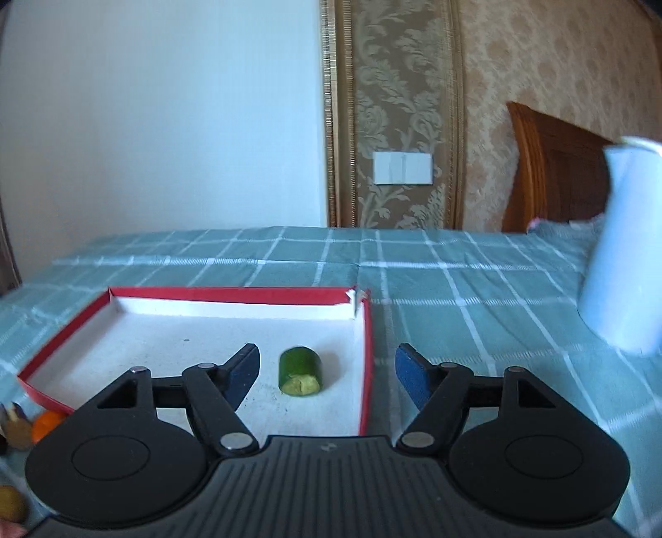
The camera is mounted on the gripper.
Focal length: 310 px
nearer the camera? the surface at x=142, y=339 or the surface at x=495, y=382 the surface at x=495, y=382
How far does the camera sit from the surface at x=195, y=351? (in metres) 0.269 m
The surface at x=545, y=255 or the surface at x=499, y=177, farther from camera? the surface at x=499, y=177
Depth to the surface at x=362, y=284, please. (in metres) 0.388 m
